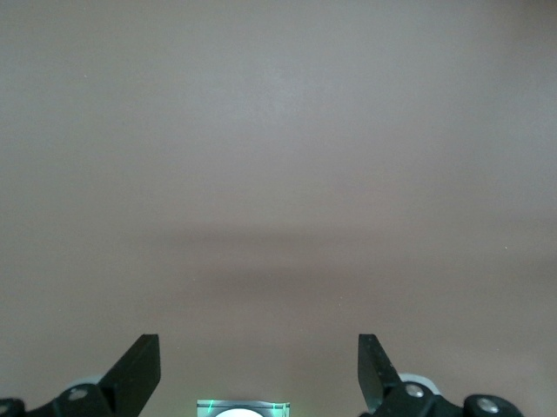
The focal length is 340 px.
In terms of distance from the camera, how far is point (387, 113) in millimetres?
608

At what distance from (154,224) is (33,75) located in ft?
1.07

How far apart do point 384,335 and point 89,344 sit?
598 mm

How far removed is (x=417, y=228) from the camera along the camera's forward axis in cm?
64.9

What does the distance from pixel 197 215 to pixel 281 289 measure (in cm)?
21.7

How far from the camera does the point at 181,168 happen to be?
0.61 metres

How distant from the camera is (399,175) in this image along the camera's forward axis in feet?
2.06

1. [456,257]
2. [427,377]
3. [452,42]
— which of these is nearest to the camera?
[452,42]

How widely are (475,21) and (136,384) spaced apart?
28.48 inches

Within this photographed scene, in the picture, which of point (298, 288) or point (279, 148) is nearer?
point (279, 148)

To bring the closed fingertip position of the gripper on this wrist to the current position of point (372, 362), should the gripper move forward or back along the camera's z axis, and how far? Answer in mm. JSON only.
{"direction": "back", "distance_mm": 41}

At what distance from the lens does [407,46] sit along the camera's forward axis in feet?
1.93

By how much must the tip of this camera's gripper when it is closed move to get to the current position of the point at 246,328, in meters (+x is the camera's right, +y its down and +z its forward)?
(-0.059, 0.173, 0.513)

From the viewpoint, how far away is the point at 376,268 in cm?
66.2

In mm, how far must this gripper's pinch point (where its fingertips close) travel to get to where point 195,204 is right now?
493

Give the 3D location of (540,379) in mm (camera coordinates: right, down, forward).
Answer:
(556, 358, 718)

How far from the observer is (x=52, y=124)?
59.4cm

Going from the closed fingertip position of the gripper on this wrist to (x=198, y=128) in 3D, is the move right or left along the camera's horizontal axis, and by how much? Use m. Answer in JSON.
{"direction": "left", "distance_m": 0.137}

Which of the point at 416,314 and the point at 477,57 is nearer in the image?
the point at 477,57

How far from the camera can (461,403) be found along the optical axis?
722 millimetres

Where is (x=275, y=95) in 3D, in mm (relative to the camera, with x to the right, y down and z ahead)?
(-10, -206, 596)

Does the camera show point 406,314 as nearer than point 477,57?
No

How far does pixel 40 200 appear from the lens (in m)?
0.62

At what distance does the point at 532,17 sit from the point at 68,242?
0.93m

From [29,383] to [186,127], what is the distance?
61.6cm

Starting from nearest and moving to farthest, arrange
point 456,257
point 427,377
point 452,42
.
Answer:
point 452,42 → point 456,257 → point 427,377

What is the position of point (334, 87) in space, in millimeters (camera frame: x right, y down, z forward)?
(95, -222, 596)
